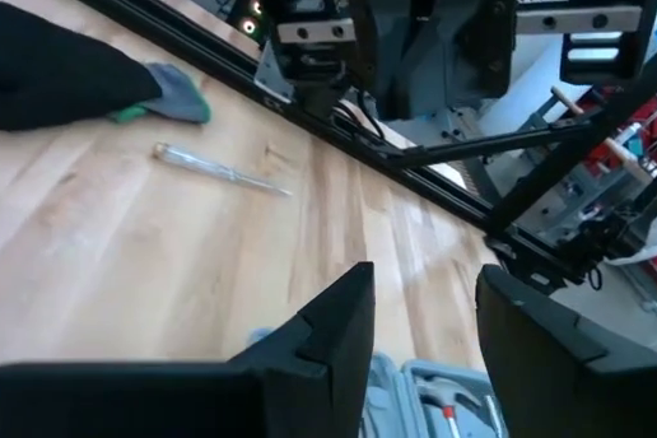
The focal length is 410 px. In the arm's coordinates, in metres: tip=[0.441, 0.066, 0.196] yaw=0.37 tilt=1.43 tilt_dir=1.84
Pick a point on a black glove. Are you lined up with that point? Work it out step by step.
Black glove: at (61, 79)
Where the gripper would land, going straight down: below the picture
Offset right in the picture ≈ -0.216 m
Offset up in the picture ≈ 0.226 m
Picture right, in the arm's axes = (cos(yaw), sin(yaw)) = (cos(0.37), sin(0.37)) = (0.932, 0.362)
Picture up, in the arm's axes = (-sin(yaw), cos(yaw)) = (-0.362, 0.932)
Move = offset right × picture right + offset up × picture up = -0.216 × (0.932, 0.362) + 0.226 × (-0.362, 0.932) = (-0.283, 0.132) m
Goal = tip + move = (0.441, 0.066) + (-0.283, 0.132) = (0.158, 0.198) m
Length of the move = √((-0.283)² + 0.132²) = 0.312 m
Lined up (within 0.02 m)? 0.312 ≥ 0.02, so no
